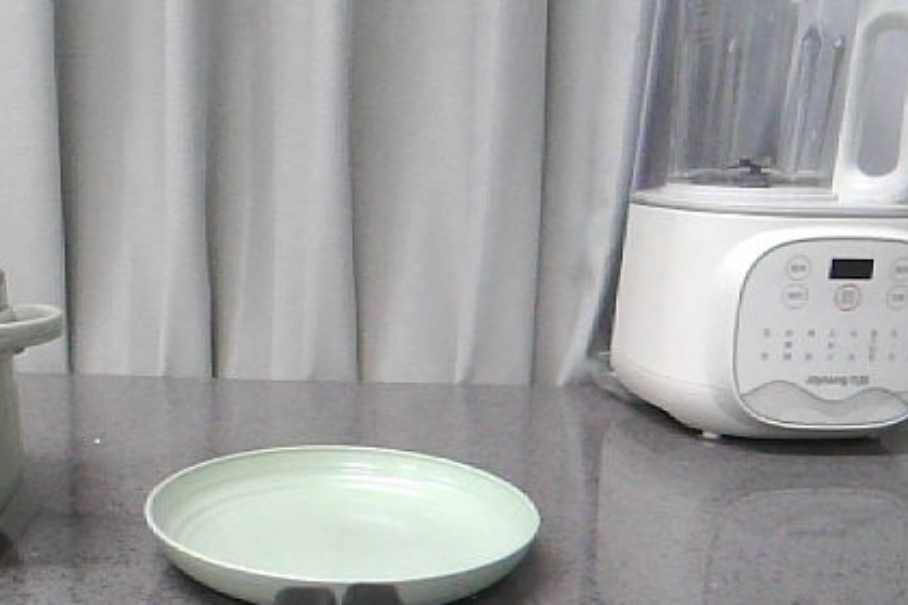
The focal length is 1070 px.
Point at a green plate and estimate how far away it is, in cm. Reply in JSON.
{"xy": [342, 519], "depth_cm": 58.3}
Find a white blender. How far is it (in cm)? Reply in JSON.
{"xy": [788, 184], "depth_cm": 79.7}
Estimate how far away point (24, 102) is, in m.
0.878
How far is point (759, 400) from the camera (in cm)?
74.3
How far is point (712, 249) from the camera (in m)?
0.745
